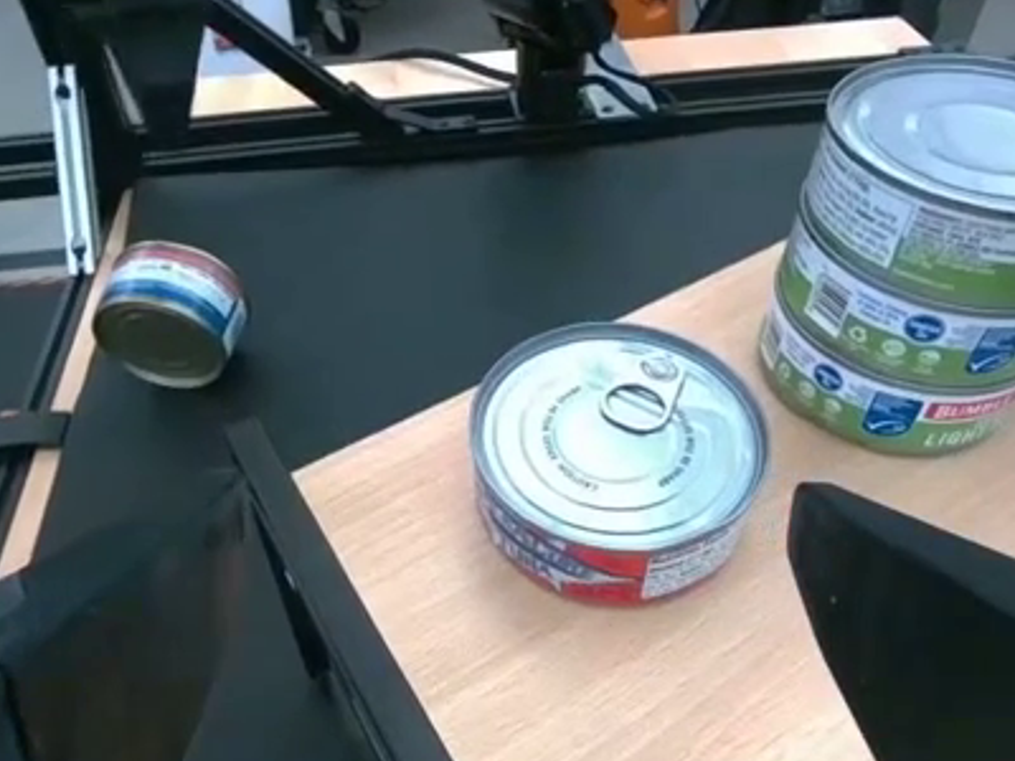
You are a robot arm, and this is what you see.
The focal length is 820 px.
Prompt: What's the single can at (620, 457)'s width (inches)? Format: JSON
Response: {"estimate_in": 3.2}

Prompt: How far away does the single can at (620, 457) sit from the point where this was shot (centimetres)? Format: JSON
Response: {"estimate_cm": 23.5}

